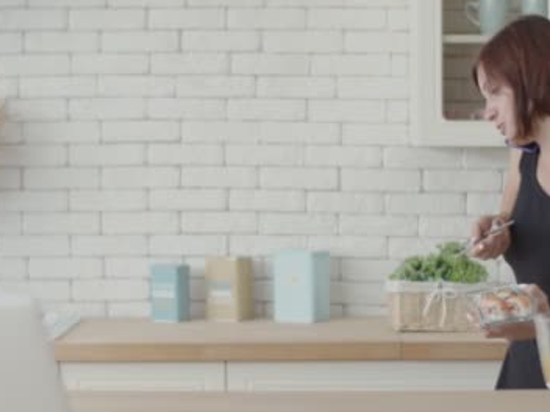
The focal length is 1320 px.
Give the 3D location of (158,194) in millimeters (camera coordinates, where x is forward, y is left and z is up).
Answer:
(4440, 392, 39)

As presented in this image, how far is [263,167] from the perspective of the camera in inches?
174

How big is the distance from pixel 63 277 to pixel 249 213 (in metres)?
0.67

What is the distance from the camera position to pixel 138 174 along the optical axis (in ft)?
14.6

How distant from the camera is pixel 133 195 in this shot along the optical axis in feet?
14.6

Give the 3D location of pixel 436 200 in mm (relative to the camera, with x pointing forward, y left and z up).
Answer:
(4421, -543, 18)

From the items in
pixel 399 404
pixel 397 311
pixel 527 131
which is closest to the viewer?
pixel 399 404

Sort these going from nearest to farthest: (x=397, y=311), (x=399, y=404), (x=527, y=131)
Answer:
(x=399, y=404)
(x=527, y=131)
(x=397, y=311)

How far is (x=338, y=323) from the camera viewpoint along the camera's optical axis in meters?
4.23

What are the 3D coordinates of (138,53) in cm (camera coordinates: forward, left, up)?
(444, 46, 51)

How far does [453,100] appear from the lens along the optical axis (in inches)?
161

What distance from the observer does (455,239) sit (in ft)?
14.5

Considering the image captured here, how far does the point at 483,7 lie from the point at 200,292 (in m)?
1.33

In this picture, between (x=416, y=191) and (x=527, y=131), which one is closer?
(x=527, y=131)

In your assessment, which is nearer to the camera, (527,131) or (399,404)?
(399,404)

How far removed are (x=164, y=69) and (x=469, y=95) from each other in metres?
1.04

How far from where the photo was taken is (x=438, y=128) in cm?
407

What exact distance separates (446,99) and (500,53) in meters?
1.06

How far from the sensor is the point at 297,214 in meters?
4.43

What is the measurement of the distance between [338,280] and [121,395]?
2.00 meters

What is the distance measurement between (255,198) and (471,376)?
3.35 feet

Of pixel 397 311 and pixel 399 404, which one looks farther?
pixel 397 311

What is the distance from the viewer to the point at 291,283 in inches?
168
